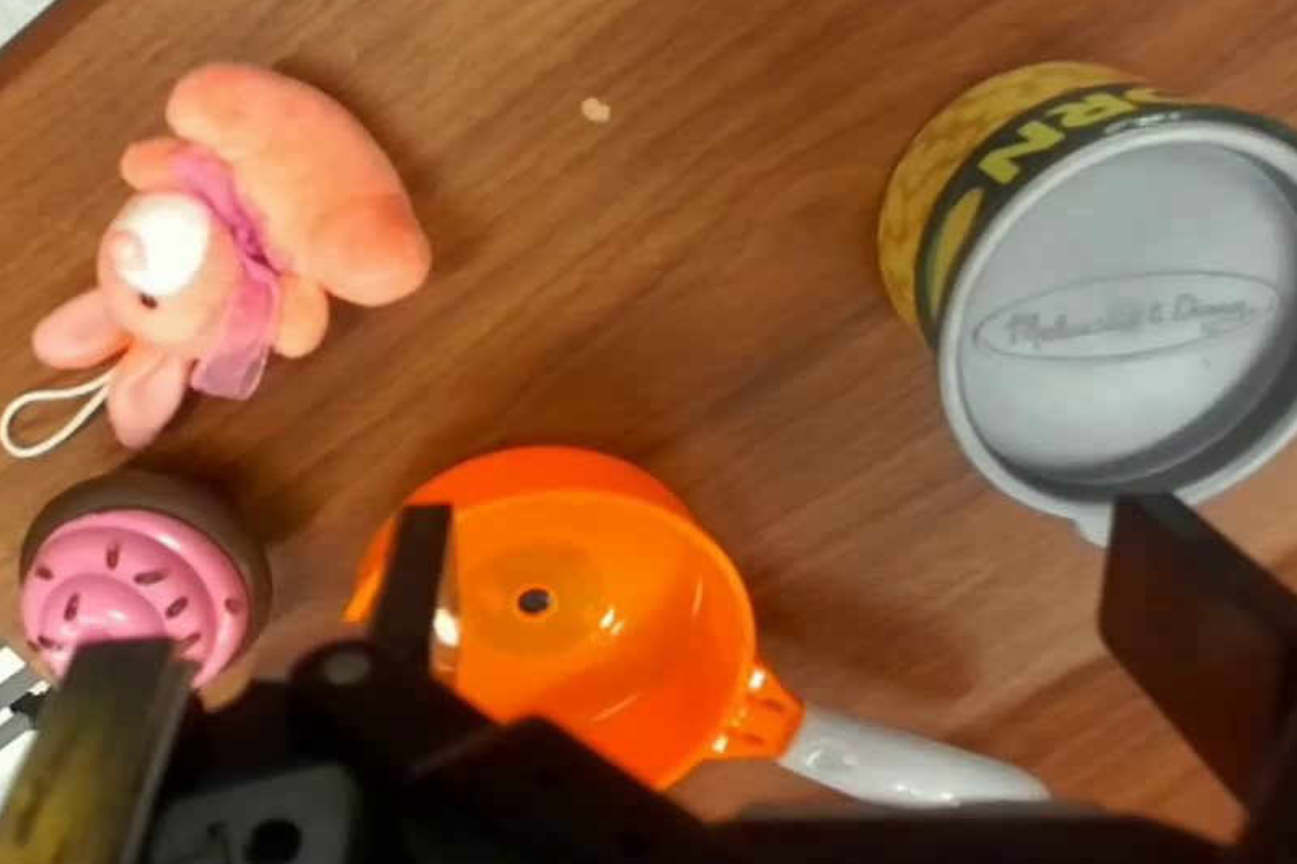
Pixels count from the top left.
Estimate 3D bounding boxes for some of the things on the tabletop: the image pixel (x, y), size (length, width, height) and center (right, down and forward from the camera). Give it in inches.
1. pink plush squirrel toy: [266, 201], [3.9, 1.9, 1.3], [-3.6, -1.1, 8.8] in

